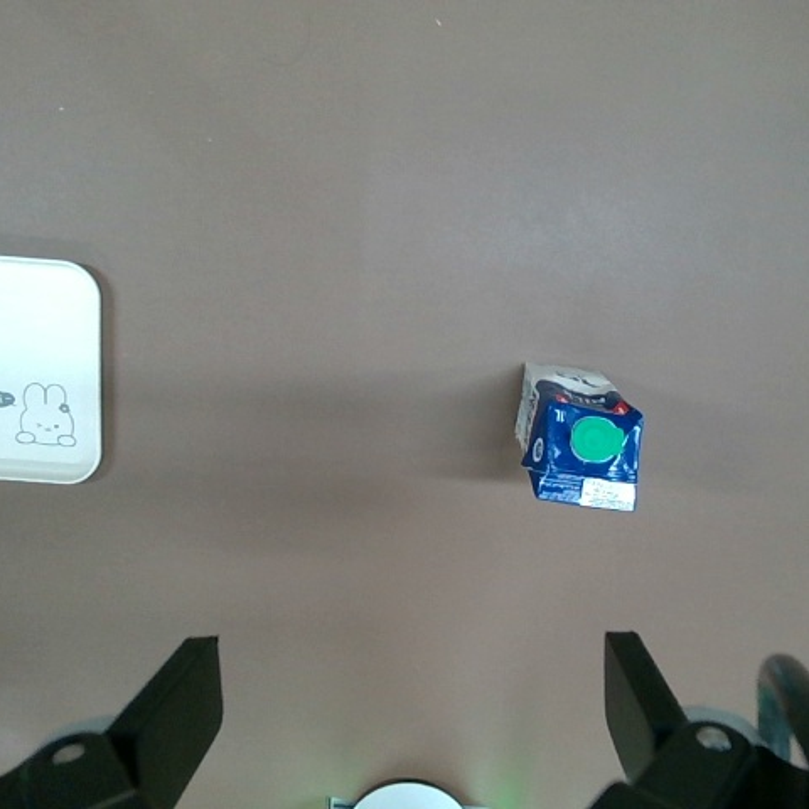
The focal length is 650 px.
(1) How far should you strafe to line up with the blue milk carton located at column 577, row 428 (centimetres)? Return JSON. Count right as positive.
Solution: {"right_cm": 9.8}
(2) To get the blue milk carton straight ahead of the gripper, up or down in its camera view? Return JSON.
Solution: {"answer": "up"}
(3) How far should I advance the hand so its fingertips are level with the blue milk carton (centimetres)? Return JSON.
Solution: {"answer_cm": 29.4}
